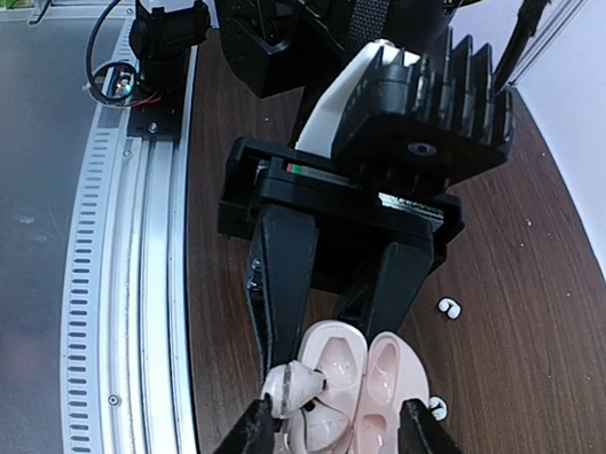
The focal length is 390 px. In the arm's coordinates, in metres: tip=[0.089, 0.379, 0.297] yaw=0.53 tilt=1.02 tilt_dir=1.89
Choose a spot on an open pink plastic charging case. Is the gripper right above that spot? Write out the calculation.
Open pink plastic charging case: at (387, 369)
Where the gripper would land: (321, 421)
Gap right in the picture ≈ 0.020 m
Gap up in the picture ≈ 0.016 m
Picture right, in the arm's axes = (cos(yaw), sin(yaw)) = (cos(0.53), sin(0.53)) = (0.863, 0.506)
Picture up, in the arm's axes = (-sin(yaw), cos(yaw)) = (-0.506, 0.863)
Move = gap right × picture right + gap up × picture up = 0.020 × (0.863, 0.506) + 0.016 × (-0.506, 0.863) = (0.009, 0.024) m
Goal = tip + move = (0.089, 0.379) + (0.009, 0.024) = (0.098, 0.403) m
Distance to move = √(0.009² + 0.024²) = 0.026 m
Lined up (within 0.02 m)? 0.026 ≥ 0.02, so no
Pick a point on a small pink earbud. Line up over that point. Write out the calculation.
Small pink earbud: at (291, 380)
Where the gripper would land: (321, 421)
Gap right in the picture ≈ -0.009 m
Gap up in the picture ≈ 0.012 m
Picture right, in the arm's axes = (cos(yaw), sin(yaw)) = (cos(0.53), sin(0.53)) = (0.863, 0.506)
Picture up, in the arm's axes = (-sin(yaw), cos(yaw)) = (-0.506, 0.863)
Move = gap right × picture right + gap up × picture up = -0.009 × (0.863, 0.506) + 0.012 × (-0.506, 0.863) = (-0.014, 0.006) m
Goal = tip + move = (0.089, 0.379) + (-0.014, 0.006) = (0.075, 0.385) m
Distance to move = √((-0.014)² + 0.006²) = 0.015 m
Lined up to begin with (within 0.02 m)? 0.015 < 0.02, so yes
